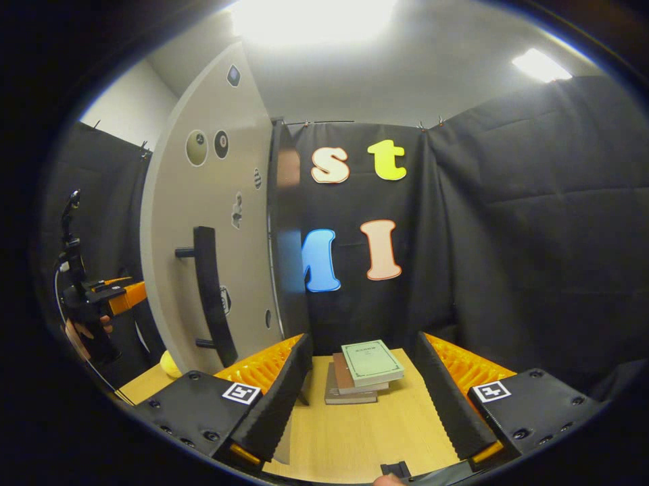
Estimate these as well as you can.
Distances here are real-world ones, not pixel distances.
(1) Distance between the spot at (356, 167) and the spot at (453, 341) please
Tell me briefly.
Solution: Roughly 39.0 inches in a straight line.
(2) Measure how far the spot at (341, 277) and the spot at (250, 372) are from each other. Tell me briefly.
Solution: Straight line: 30.5 inches.
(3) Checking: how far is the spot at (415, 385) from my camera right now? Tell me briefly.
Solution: About 20.0 inches from the camera.
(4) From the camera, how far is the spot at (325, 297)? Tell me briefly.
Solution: Roughly 33.3 inches from the viewpoint.
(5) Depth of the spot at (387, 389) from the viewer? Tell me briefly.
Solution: Roughly 20.4 inches from the viewpoint.
